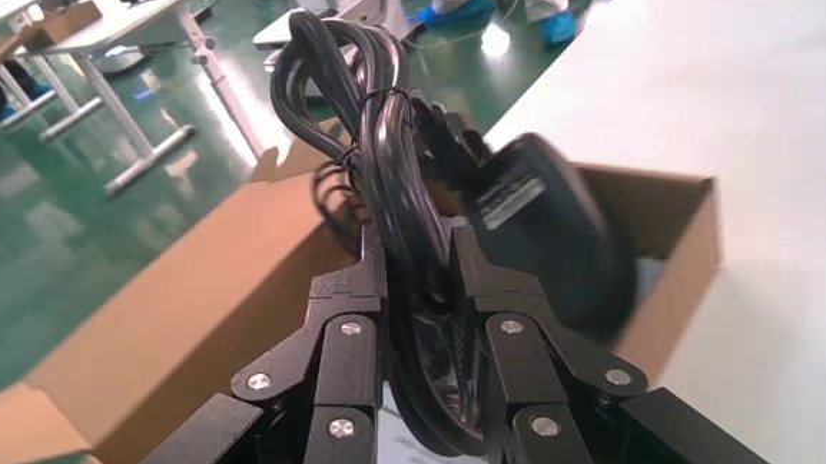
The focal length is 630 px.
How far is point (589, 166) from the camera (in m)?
0.287
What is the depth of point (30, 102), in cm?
440.5
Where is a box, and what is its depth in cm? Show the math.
Position in the image: (80, 15)
Opposite edges: (23, 44), (96, 7)
Size in the image = sqrt((96 - 23)^2 + (44 - 7)^2) = 82 px
Physical size ≈ 23.2 cm
Distance = focal length * physical size / size in the image = 630 * 23.2 / 82 = 178.2 cm
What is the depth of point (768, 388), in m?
0.235
